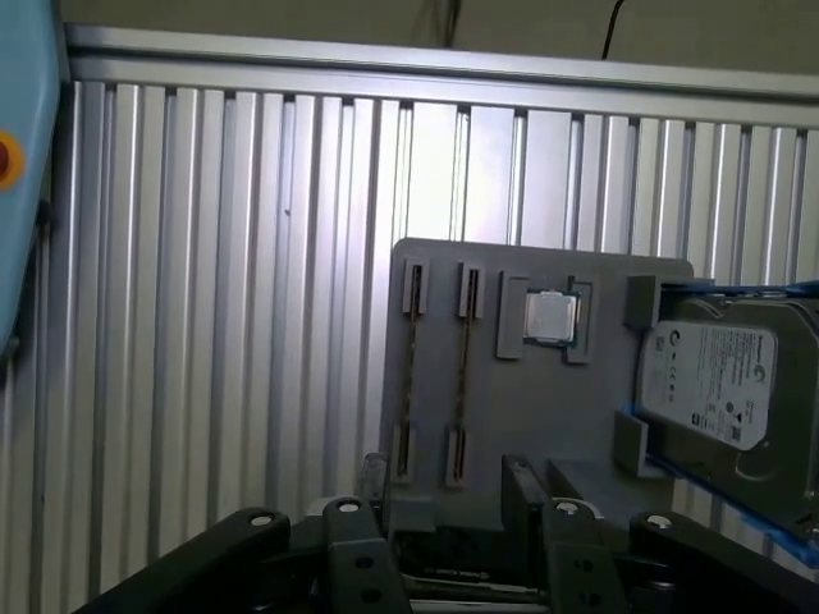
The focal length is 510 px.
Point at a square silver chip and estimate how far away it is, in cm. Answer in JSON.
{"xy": [553, 317], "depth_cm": 33.5}
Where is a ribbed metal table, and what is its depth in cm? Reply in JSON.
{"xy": [230, 320], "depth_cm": 34.4}
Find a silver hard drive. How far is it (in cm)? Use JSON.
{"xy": [717, 377], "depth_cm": 26.0}
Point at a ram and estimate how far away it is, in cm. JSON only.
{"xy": [407, 372], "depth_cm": 34.1}
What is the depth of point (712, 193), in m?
0.350
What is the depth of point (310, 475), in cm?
34.7
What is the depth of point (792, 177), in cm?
35.1
